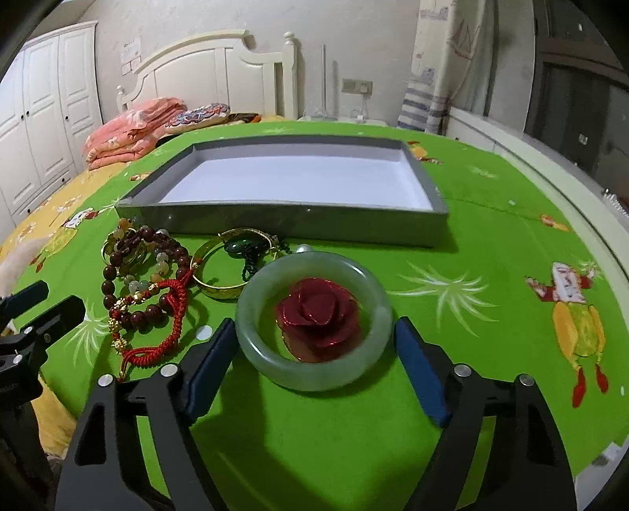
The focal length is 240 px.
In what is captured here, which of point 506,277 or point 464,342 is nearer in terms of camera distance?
point 464,342

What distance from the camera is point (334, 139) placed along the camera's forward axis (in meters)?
0.273

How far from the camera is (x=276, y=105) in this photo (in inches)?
48.07

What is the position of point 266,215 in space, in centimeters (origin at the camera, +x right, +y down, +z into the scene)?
(-3.4, -3.0, 16.1)

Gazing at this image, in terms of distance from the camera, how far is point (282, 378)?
9.3 cm

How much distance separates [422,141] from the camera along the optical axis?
0.383 m

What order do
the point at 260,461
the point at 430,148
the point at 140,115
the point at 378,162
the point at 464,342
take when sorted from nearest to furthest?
the point at 260,461 < the point at 464,342 < the point at 378,162 < the point at 430,148 < the point at 140,115

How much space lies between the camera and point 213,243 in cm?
16.6

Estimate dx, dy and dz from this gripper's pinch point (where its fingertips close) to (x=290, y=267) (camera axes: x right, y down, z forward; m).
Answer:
(-0.015, -0.032, 0.002)

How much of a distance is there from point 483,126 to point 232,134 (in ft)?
2.091

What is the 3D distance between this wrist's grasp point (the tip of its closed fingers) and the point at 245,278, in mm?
54

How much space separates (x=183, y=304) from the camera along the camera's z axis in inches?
4.61

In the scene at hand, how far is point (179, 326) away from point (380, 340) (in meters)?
0.102

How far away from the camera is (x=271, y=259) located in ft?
0.518

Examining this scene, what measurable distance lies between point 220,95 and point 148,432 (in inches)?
65.75

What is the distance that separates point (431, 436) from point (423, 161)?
32.4cm

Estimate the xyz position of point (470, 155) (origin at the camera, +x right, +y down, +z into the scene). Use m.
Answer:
(0.290, -0.197, 0.358)

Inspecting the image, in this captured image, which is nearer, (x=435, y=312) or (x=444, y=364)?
(x=444, y=364)

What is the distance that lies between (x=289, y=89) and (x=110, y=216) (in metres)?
1.309

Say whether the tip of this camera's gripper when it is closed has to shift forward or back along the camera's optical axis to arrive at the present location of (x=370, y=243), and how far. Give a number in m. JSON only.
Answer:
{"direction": "forward", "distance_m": 0.041}

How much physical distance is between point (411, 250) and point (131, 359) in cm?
19.6

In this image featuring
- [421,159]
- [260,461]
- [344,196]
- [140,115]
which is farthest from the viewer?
[140,115]

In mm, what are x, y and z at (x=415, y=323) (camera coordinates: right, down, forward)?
(55, 35, 123)

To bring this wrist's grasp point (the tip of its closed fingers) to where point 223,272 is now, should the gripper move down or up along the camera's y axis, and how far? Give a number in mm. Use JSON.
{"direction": "up", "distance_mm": 28}

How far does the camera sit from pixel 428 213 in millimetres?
145

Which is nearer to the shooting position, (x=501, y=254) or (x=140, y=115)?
(x=501, y=254)

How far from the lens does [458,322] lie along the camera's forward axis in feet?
0.397
